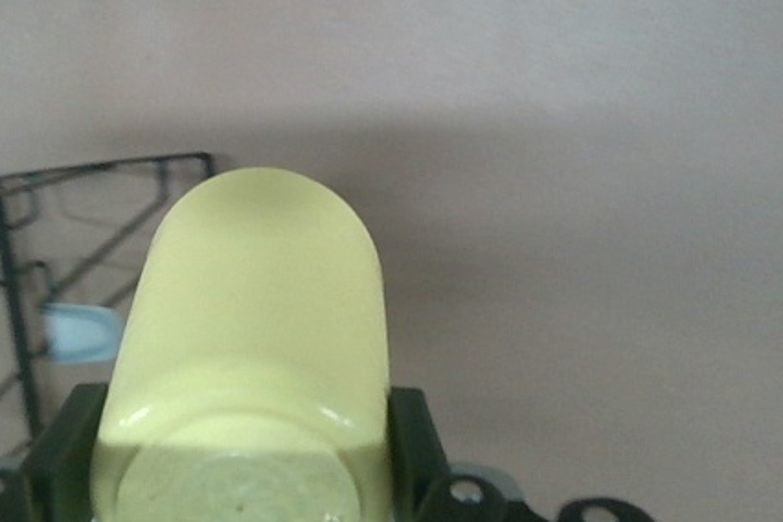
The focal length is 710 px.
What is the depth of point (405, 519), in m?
0.122
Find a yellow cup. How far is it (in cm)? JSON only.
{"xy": [241, 467], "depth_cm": 12.6}
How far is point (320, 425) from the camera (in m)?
0.125
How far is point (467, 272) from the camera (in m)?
0.366
